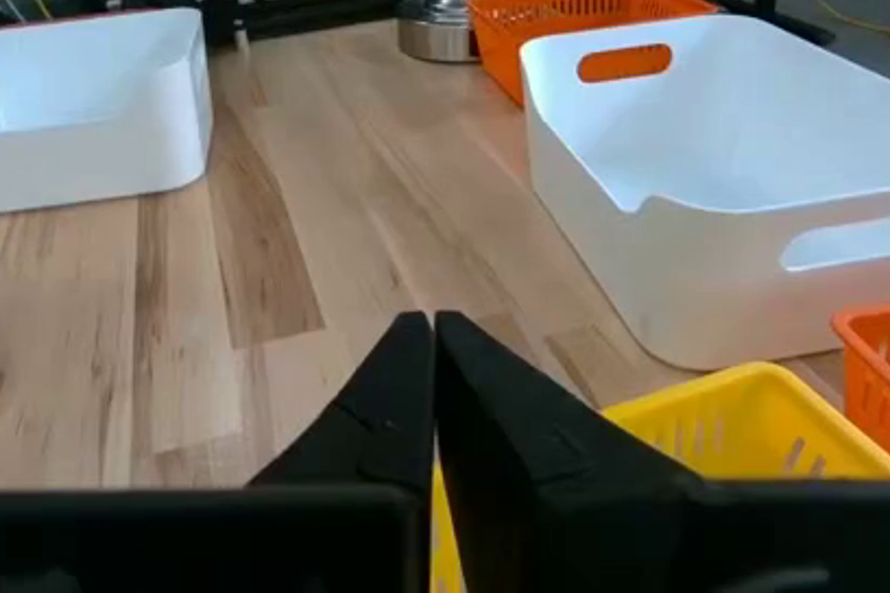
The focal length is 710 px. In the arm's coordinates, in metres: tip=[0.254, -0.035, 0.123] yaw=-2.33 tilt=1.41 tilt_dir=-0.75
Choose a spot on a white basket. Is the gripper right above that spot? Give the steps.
White basket: pixel (716, 182)
Going straight down, the gripper lands: below the image
Gap right in the image ≈ 0.178 m
Gap up in the image ≈ 0.273 m
Image right, in the arm's axes = (cos(yaw), sin(yaw)) = (cos(-2.33), sin(-2.33)) = (-0.688, -0.725)
Image up, in the arm's axes = (-sin(yaw), cos(yaw)) = (0.725, -0.688)
Move = gap right × image right + gap up × image up = 0.178 × (-0.688, -0.725) + 0.273 × (0.725, -0.688) = (0.075, -0.317) m
Goal = tip + move = (0.254, -0.035) + (0.075, -0.317) = (0.329, -0.352) m
Distance to move = √(0.075² + (-0.317)²) = 0.326 m
Lined up (within 0.02 m)? 0.326 ≥ 0.02, so no
